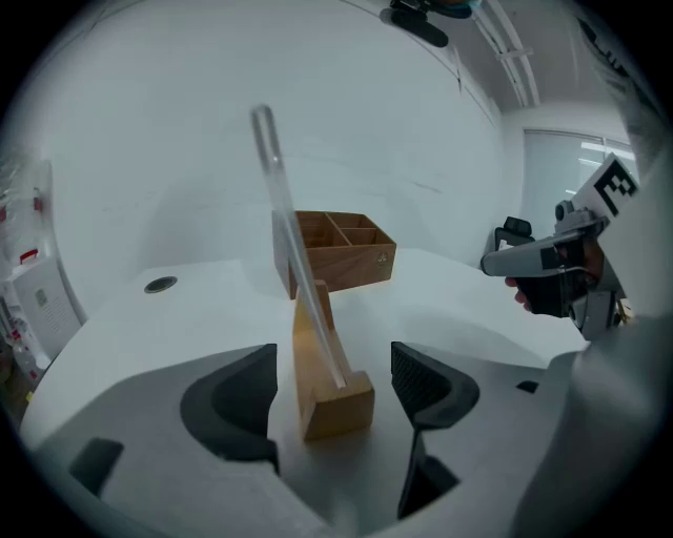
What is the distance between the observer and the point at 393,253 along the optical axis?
282 millimetres

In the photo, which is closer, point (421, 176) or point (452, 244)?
point (421, 176)

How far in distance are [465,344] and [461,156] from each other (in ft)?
4.510

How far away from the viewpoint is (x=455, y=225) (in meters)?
1.050

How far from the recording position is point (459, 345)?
6.28 inches

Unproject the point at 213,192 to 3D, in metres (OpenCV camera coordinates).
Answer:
(-0.403, -0.250, 0.414)

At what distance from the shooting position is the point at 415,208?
80.5 cm

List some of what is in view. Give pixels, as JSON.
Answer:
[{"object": "clear pane", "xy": [292, 246]}]

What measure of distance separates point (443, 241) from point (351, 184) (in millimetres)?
846

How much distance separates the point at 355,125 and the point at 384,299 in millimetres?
696

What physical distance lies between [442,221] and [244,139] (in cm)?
116.9

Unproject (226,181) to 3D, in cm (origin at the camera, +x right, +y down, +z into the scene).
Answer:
(-36.1, -28.7, 41.9)

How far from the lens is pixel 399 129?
0.596 metres

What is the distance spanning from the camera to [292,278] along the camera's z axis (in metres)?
0.211

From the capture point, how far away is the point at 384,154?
0.616 metres

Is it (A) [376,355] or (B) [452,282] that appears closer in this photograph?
(A) [376,355]

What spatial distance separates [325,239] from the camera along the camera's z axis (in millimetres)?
305

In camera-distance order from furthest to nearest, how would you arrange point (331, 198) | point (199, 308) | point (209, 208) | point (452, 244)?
point (452, 244) > point (331, 198) > point (209, 208) > point (199, 308)
